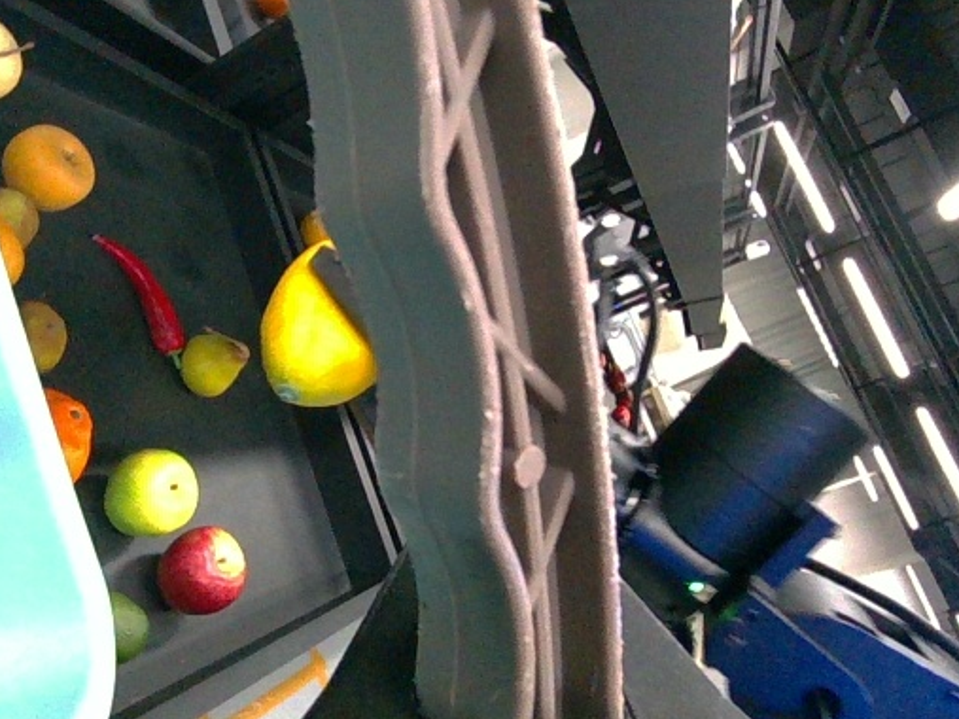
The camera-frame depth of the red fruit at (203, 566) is 0.681 m.
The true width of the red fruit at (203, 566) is 0.078 m.
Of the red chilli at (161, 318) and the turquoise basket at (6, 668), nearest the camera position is the turquoise basket.
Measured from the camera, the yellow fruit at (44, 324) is 0.629 m away.
